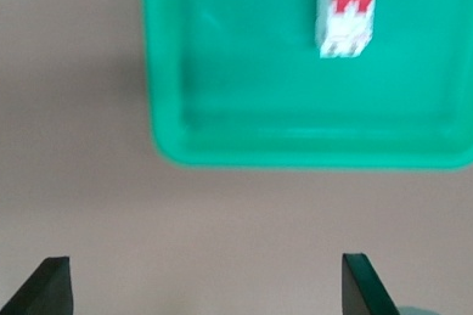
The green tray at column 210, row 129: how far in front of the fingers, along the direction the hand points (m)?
0.324
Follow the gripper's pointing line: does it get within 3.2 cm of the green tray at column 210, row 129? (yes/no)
yes
